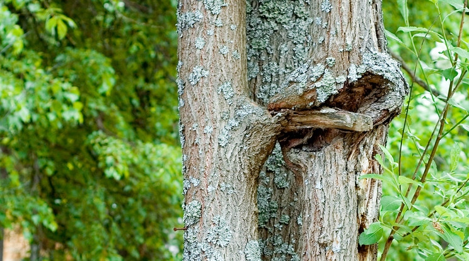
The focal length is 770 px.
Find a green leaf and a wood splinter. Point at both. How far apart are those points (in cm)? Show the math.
Green leaf: pixel (379, 178), depth ≈ 178.2 cm
Wood splinter: pixel (327, 120), depth ≈ 186.6 cm
Gap in the image plane ≈ 17.6 cm
Depth gap = 186.6 - 178.2 = 8.4 cm
Straight-line distance = sqrt(gap in the image plane^2 + depth gap^2) = sqrt(17.6^2 + 8.4^2) = 19.5 cm
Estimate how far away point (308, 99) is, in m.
1.891
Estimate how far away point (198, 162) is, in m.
1.947
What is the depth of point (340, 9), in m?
1.906
